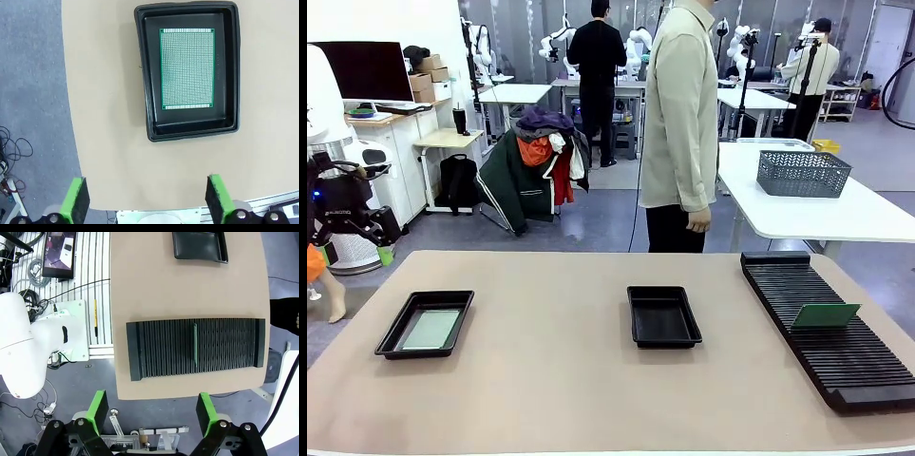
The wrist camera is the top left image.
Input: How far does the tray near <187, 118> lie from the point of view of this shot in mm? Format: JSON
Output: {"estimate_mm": 343}
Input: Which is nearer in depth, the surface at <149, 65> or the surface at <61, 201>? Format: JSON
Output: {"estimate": "surface at <149, 65>"}
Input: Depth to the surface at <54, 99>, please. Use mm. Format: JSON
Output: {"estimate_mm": 1211}
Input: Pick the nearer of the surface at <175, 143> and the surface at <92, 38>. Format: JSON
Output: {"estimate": "surface at <92, 38>"}
